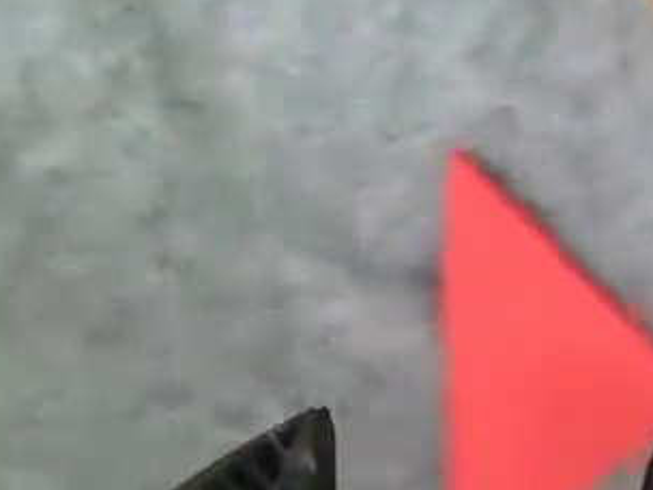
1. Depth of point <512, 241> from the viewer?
17.9 cm
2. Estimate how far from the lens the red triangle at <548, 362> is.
19.0 cm
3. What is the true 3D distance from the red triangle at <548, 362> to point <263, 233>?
6.1 cm
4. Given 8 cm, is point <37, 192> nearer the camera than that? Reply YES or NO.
NO
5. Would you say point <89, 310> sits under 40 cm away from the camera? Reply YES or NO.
YES
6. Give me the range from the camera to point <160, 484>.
21.3 cm
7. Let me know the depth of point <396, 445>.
20.6 cm
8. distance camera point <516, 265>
18.1 cm
